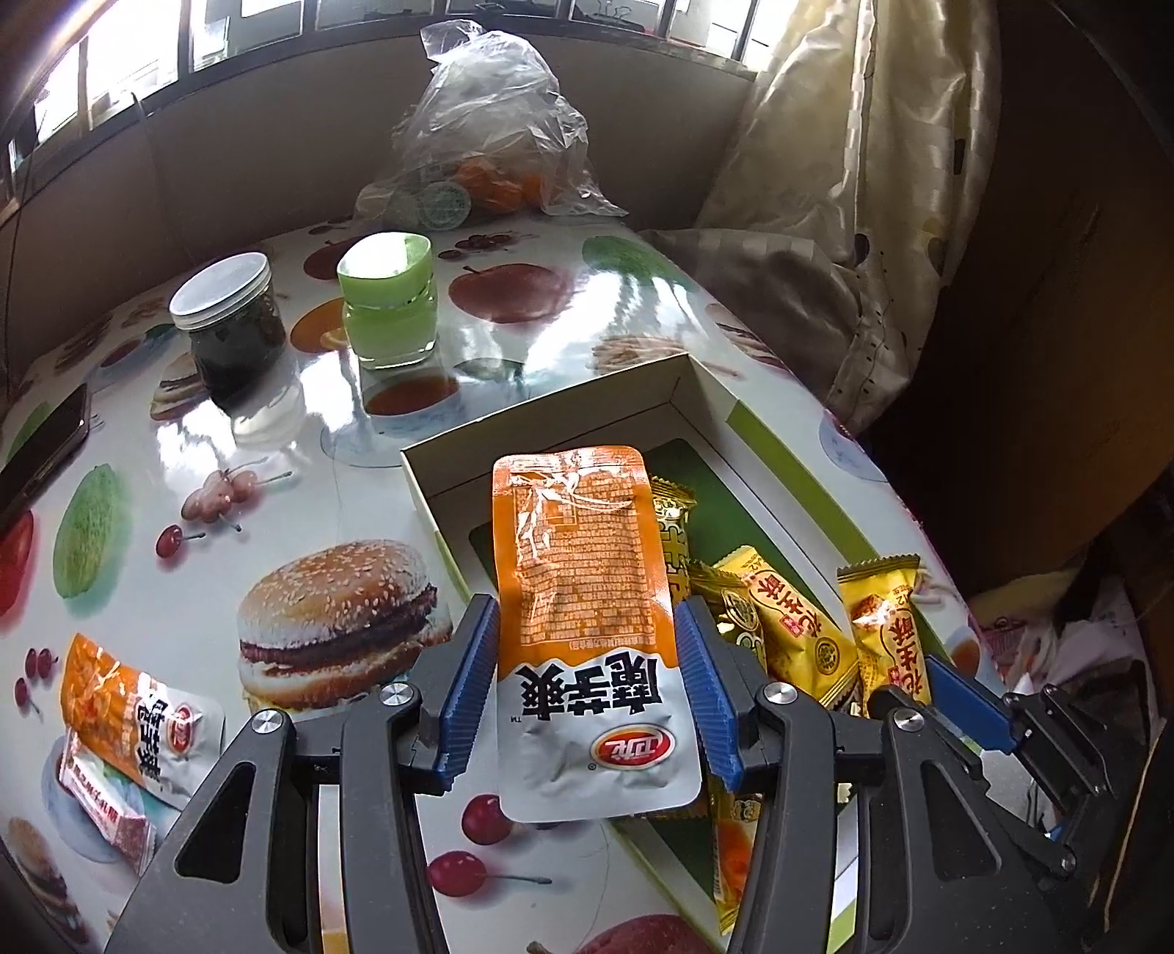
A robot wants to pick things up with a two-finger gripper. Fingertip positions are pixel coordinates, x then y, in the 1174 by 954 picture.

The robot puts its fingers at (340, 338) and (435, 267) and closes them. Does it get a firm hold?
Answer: Yes

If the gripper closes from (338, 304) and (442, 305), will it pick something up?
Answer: Yes

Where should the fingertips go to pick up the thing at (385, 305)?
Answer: [[326, 316], [454, 287]]

